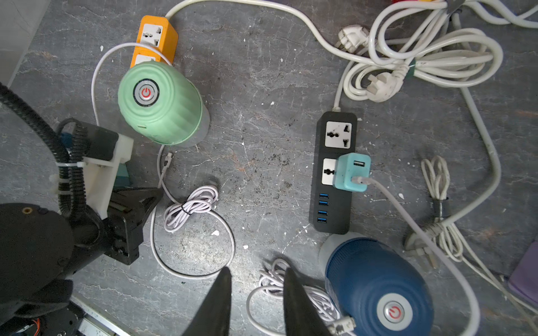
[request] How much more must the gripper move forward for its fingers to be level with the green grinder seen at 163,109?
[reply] ~14.3 centimetres
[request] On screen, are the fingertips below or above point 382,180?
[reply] below
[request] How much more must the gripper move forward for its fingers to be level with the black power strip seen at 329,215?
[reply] ~14.2 centimetres
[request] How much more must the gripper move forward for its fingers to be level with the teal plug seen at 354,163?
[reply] ~13.6 centimetres
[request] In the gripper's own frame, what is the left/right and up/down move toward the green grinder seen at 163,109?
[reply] left 10.4 centimetres, up 5.1 centimetres
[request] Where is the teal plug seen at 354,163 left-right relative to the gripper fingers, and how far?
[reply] right 10.8 centimetres
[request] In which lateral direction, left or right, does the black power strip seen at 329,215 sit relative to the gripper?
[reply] right
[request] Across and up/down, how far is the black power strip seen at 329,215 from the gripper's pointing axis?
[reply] right 9.5 centimetres, down 8.1 centimetres
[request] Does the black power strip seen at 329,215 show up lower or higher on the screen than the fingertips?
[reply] higher
